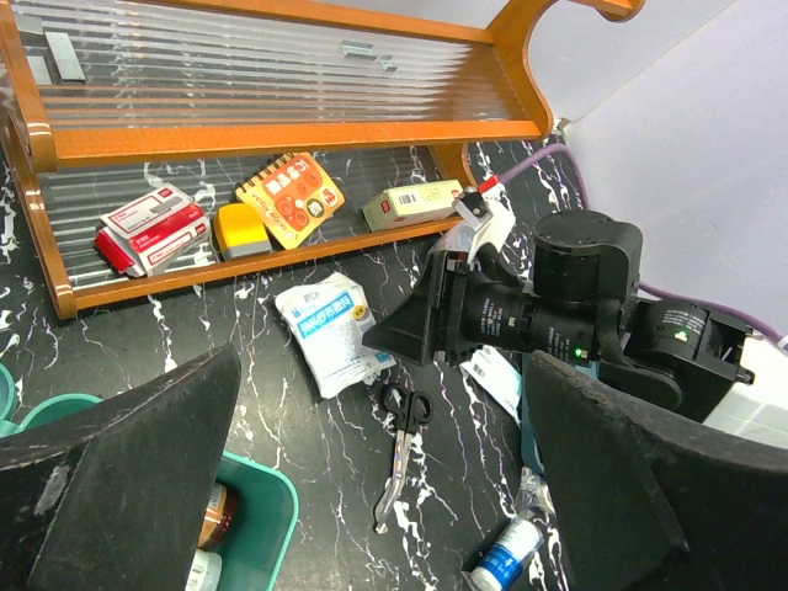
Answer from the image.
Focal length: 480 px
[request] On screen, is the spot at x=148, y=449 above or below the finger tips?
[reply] Below
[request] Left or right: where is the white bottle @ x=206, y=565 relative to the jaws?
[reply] Left
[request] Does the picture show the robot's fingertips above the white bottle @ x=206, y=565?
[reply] Yes
